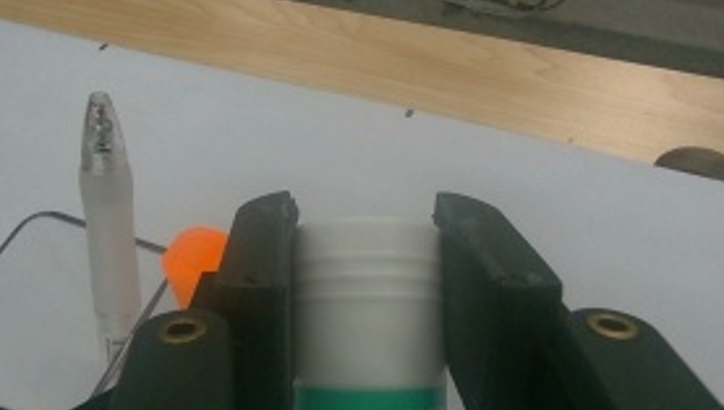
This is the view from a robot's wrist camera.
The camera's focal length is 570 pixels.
Tell me if the spot at pixel (458, 361) is farther away than the spot at pixel (701, 16). (Y/N) N.
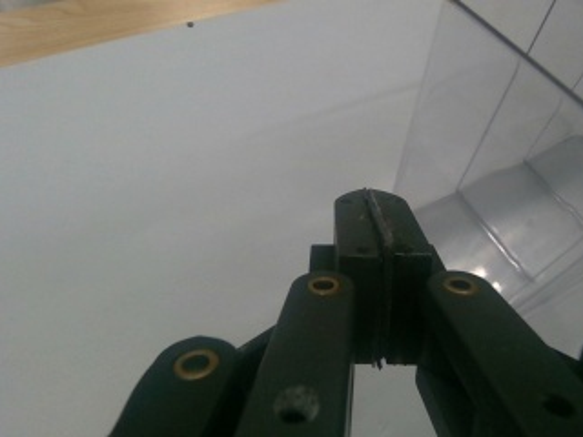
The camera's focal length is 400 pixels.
Tell me if the spot at pixel (104, 363) is farther away than the spot at pixel (392, 257). (Y/N) Y.
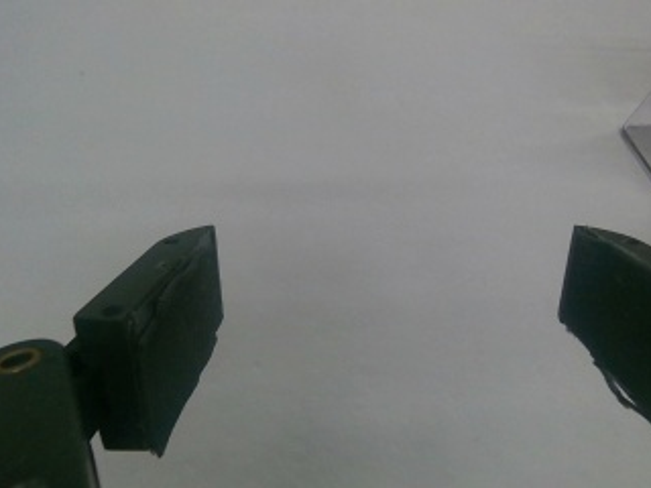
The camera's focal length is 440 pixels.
Tell me if the spot at pixel (279, 285) is farther away than the spot at pixel (607, 352). (Y/N) Y.
